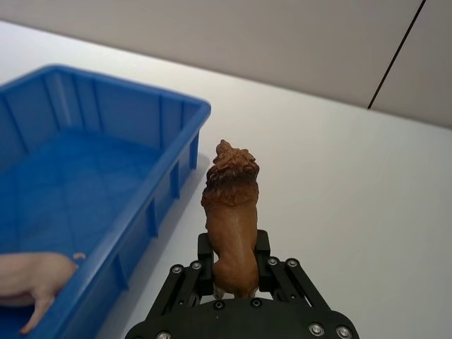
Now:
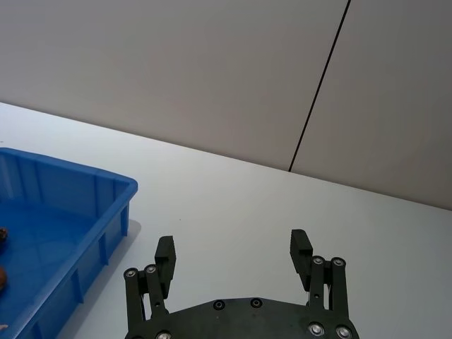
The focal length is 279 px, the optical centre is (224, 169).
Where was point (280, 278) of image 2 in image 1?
[378, 227]
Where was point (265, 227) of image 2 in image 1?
[351, 169]
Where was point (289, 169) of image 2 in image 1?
[368, 106]
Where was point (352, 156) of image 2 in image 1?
out of view
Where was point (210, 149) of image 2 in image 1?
[275, 83]
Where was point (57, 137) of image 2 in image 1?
[110, 67]
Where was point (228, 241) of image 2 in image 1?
[310, 181]
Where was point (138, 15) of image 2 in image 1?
out of view
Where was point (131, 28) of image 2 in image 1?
out of view
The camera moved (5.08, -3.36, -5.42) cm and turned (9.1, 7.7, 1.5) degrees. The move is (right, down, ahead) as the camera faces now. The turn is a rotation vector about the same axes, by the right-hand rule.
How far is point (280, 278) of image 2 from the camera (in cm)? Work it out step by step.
Same point in image 1: (378, 227)
Lens distortion: small
Corrected for the turn = (378, 227) rotated by (-9.1, -7.7, -1.5) degrees = (340, 266)
Disparity in x = 340 − 280 = 60 px
Pixels from centre = 340 − 224 = 116 px
Depth = (focal length × move right − pixels from centre × move ahead) / disparity = (279 × 5.08 − 116 × (-5.42)) / 60 = (1417.32 − (-628.72)) / 60 = 2046.04 / 60 = 34.1 cm
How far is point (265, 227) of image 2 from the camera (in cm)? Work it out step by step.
Same point in image 1: (351, 169)
Lens distortion: small
Corrected for the turn = (351, 169) rotated by (-9.1, -7.7, -1.5) degrees = (310, 210)
Disparity in x = 310 − 265 = 45 px
Pixels from centre = 310 − 224 = 86 px
Depth = (focal length × move right − pixels from centre × move ahead) / disparity = (279 × 5.08 − 86 × (-5.42)) / 45 = (1417.32 − (-466.12)) / 45 = 1883.44 / 45 = 41.9 cm
